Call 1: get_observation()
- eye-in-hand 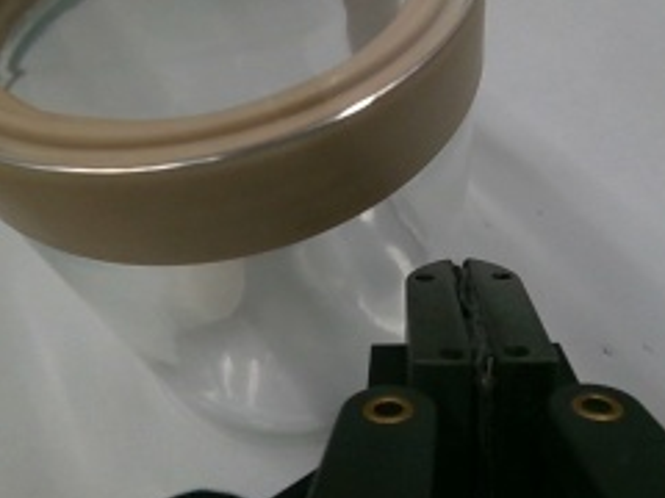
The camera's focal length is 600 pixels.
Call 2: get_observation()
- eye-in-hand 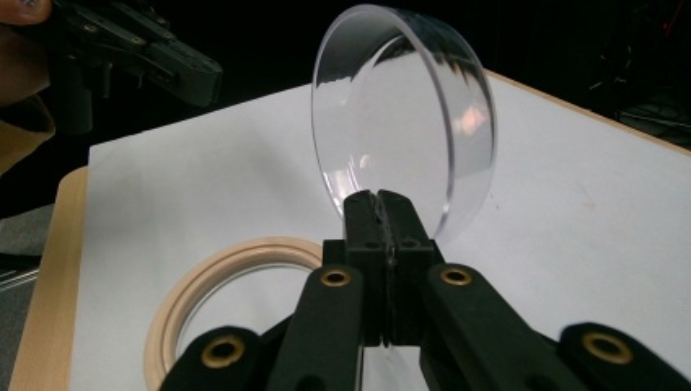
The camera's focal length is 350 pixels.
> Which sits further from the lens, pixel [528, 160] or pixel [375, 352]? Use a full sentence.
Of the two, pixel [375, 352] and pixel [528, 160], the farther is pixel [528, 160].
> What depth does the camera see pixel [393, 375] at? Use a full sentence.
The z-distance from the camera to pixel [393, 375] is 19.7 centimetres.
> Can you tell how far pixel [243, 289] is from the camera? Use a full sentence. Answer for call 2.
The camera sees pixel [243, 289] at a depth of 25.1 centimetres.
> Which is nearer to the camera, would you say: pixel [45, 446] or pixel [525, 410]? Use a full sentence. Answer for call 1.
Between pixel [45, 446] and pixel [525, 410], the lens is nearest to pixel [525, 410].
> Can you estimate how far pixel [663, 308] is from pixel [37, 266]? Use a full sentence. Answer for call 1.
The estimated distance from pixel [663, 308] to pixel [37, 266] is 16.8 centimetres.
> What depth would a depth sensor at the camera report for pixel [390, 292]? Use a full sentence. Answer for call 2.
Pixel [390, 292] appears at a camera distance of 7.7 centimetres.
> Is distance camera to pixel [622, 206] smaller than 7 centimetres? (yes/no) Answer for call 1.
No
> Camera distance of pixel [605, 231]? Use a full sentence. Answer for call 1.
Relative to the camera, pixel [605, 231] sits at a depth of 15.8 centimetres.
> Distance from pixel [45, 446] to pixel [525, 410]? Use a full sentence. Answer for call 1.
The estimated distance from pixel [45, 446] to pixel [525, 410] is 11.9 centimetres.
